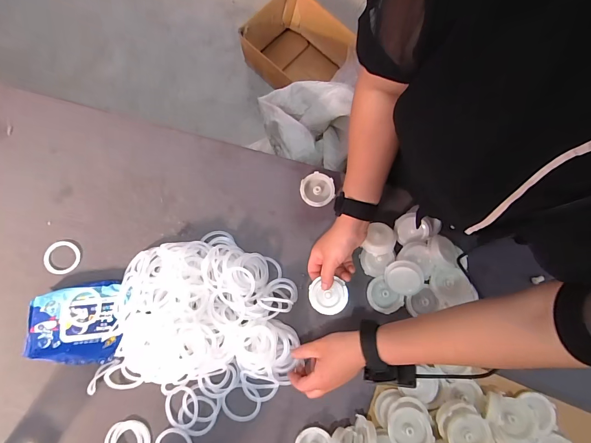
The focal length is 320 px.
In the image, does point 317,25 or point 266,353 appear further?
point 317,25

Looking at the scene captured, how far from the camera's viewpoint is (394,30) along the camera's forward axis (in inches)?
11.19

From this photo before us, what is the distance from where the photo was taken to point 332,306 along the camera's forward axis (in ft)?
1.623

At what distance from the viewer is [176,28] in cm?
148.2

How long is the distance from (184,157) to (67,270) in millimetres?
276

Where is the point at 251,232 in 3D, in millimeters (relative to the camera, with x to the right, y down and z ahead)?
(-78, 20, 562)

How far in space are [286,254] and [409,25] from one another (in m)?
0.381

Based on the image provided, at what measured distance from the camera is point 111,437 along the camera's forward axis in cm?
49.3

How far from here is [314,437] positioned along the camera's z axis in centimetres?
49.1

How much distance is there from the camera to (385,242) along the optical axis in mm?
526

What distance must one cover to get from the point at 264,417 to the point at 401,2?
0.550m

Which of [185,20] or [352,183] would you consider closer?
[352,183]

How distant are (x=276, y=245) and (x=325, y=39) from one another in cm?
125.0

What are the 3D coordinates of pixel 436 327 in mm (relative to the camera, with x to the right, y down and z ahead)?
(172, 129, 391)

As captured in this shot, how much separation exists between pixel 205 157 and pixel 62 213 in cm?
27.3

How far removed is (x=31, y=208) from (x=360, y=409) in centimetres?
66.1

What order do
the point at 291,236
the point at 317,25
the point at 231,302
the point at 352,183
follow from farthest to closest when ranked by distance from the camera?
the point at 317,25, the point at 291,236, the point at 231,302, the point at 352,183

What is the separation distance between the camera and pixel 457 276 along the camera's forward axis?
51.4 cm

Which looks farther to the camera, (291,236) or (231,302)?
(291,236)

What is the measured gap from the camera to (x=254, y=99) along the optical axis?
4.635 feet

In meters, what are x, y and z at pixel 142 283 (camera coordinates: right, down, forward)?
(-0.242, 0.098, 0.507)

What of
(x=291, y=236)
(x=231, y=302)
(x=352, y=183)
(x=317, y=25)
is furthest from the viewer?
(x=317, y=25)

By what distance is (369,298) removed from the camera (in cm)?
52.9
